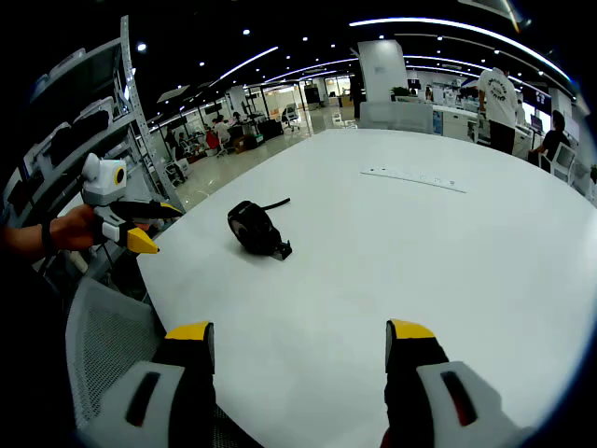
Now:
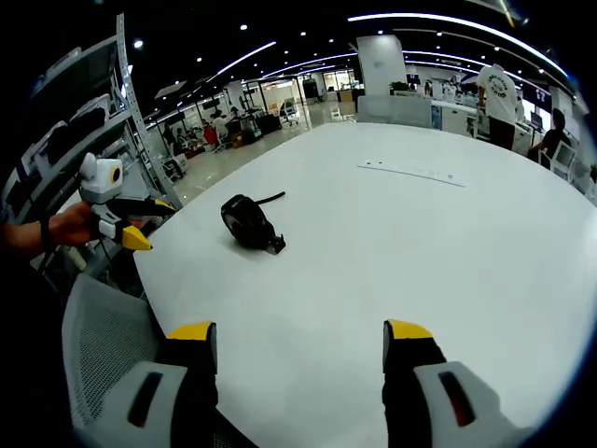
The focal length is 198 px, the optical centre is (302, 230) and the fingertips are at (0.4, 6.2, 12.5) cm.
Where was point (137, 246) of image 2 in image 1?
[142, 249]
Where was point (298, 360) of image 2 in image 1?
[302, 364]
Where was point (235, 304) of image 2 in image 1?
[239, 308]
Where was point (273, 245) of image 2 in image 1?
[280, 251]
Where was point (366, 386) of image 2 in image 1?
[366, 390]
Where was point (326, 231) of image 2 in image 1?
[331, 236]
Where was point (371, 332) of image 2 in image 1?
[373, 335]
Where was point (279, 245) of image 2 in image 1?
[285, 252]
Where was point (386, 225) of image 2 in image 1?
[390, 231]
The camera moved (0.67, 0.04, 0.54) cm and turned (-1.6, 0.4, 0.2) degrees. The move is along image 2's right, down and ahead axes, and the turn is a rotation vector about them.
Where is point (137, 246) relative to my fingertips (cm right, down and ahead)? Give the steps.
Same point in image 1: (142, 249)
Lens distortion: too large to triangulate
Estimated depth ≈ 19.7 cm
Right of the camera ≈ -22.2 cm
Down from the camera ≈ 2.1 cm
From the fingertips = (right, down, depth) - fingertips = (-22.2, 2.1, 19.7) - (0.4, 6.2, 12.5) = (-22.6, -4.1, 7.2) cm
Between the fingers? no
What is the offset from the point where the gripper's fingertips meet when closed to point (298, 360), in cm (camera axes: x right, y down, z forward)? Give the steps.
Same point in image 1: (302, 364)
Lens distortion: too large to triangulate
Estimated depth ≈ 18.3 cm
Right of the camera ≈ -0.4 cm
Down from the camera ≈ 14.2 cm
From the fingertips = (right, down, depth) - fingertips = (-0.4, 14.2, 18.3) - (0.4, 6.2, 12.5) = (-0.8, 8.0, 5.8) cm
Between the fingers? no
